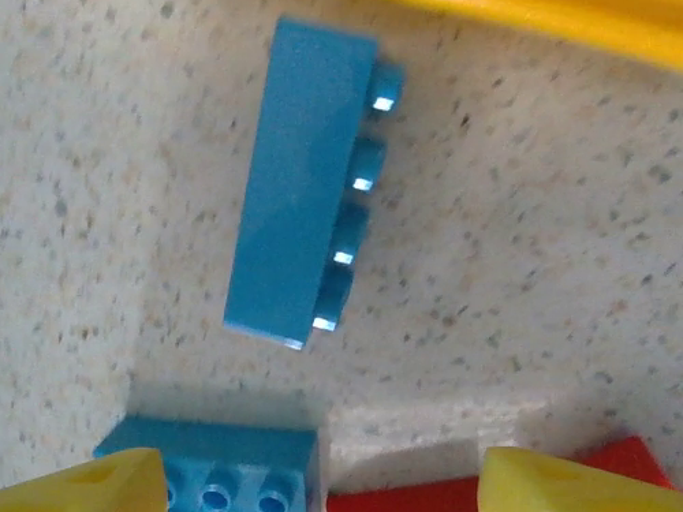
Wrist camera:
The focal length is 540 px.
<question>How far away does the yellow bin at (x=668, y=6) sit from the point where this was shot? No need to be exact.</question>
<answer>79 mm</answer>
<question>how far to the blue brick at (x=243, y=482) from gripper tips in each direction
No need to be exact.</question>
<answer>21 mm to the left, 43 mm down, 38 mm forward</answer>
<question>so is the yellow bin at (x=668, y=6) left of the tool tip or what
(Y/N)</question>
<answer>N</answer>
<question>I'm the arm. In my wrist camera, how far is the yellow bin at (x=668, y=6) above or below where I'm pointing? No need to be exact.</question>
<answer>74 mm up</answer>
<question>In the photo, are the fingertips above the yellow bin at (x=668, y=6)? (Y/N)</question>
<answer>N</answer>
